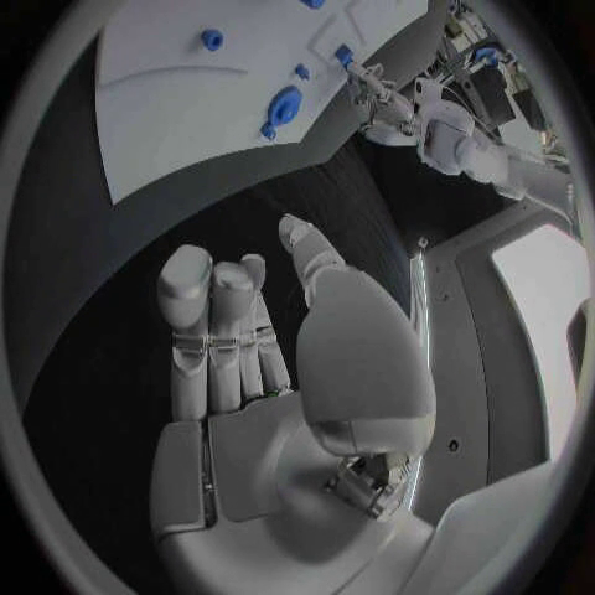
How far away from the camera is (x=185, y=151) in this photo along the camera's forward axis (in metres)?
0.14

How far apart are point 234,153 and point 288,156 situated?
0.727ft

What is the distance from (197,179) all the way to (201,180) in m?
0.01

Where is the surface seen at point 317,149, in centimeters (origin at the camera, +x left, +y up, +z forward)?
(-8.8, 41.4, 49.5)

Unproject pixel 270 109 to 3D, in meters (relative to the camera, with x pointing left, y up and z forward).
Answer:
(0.032, 0.216, 0.181)

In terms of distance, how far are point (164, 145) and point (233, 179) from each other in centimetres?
19.3

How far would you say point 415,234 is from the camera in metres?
2.44

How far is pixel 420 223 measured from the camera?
91.11 inches

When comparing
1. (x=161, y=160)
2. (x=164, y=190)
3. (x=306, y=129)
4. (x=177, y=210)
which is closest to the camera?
(x=161, y=160)

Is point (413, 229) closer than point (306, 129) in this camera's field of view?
No

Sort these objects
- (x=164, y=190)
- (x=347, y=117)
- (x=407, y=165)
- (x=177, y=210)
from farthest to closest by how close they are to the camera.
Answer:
(x=407, y=165) → (x=347, y=117) → (x=177, y=210) → (x=164, y=190)

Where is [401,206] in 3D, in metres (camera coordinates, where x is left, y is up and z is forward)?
(-1.856, 1.244, 2.357)

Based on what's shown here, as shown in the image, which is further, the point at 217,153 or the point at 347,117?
the point at 347,117

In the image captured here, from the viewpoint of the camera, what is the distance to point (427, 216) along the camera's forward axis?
7.262 ft

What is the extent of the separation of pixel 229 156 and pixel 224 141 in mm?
42

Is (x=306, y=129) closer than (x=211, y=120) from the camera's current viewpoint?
No

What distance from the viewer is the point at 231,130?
17.5cm

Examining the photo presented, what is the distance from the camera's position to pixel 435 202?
2.04 metres

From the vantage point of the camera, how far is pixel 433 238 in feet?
7.59

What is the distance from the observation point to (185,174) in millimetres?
178

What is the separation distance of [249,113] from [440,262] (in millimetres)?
3214

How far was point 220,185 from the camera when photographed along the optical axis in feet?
0.90

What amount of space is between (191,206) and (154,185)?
0.11 meters
